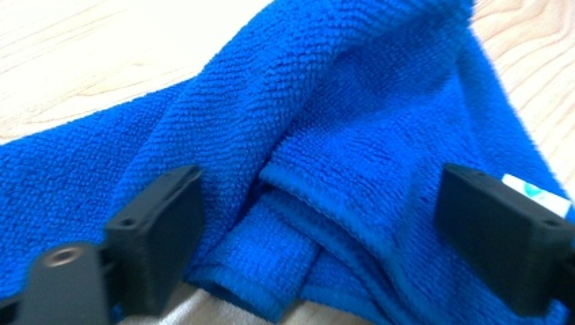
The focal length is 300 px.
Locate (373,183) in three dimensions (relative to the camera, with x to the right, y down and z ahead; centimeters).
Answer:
(2.6, 0.6, 9.0)

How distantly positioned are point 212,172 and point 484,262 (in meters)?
0.078

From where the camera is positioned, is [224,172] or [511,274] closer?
[511,274]

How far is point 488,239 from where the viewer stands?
0.072m

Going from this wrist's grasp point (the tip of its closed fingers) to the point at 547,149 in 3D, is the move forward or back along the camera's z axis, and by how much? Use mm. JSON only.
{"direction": "forward", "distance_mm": 19}

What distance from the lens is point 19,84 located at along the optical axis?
14.3 cm

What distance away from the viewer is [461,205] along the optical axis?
81 millimetres

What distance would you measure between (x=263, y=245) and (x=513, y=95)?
0.147 metres

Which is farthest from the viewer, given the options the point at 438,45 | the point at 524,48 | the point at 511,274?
the point at 524,48

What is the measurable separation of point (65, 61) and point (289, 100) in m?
0.134

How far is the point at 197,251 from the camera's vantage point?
3.52 inches

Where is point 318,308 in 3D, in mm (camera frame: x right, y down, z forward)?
(9, 43, 87)

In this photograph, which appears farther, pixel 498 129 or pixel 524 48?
pixel 524 48

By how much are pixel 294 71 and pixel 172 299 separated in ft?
0.270

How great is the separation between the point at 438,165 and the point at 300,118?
52 mm

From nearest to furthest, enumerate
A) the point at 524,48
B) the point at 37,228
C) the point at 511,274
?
1. the point at 511,274
2. the point at 37,228
3. the point at 524,48

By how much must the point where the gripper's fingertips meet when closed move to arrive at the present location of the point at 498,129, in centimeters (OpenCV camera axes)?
(7.6, -2.1, 0.5)

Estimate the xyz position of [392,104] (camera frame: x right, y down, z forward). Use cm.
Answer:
(4.1, -2.3, 11.6)

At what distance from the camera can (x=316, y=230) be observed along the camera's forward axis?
87mm

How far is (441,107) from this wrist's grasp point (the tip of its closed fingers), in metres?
0.062

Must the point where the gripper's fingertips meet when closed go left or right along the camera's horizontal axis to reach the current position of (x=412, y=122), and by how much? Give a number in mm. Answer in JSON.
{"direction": "right", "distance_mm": 38}

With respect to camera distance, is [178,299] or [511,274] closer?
[511,274]

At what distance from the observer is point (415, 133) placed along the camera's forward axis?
0.110 m

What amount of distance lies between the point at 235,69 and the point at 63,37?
13.1cm

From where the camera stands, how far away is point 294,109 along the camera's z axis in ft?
0.296

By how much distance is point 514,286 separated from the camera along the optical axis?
0.212 ft

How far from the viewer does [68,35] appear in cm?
15.9
